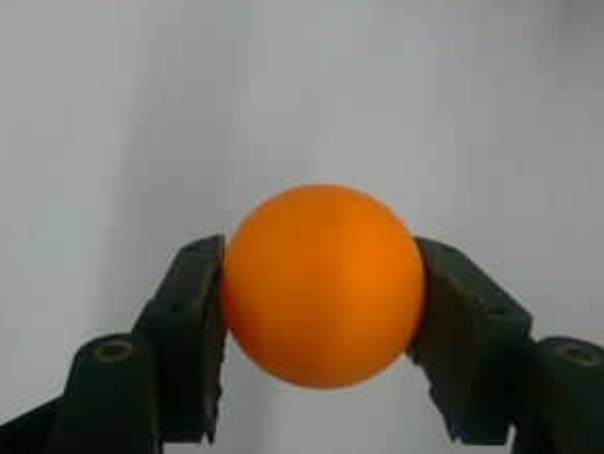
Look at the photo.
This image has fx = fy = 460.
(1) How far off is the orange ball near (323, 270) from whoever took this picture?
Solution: 2.9 in
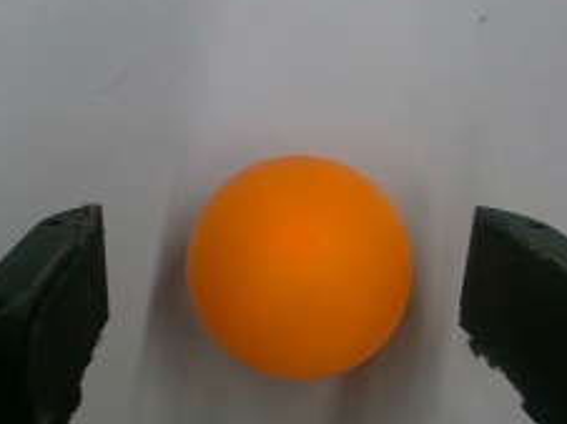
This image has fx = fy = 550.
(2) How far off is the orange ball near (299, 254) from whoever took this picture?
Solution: 3.4 in
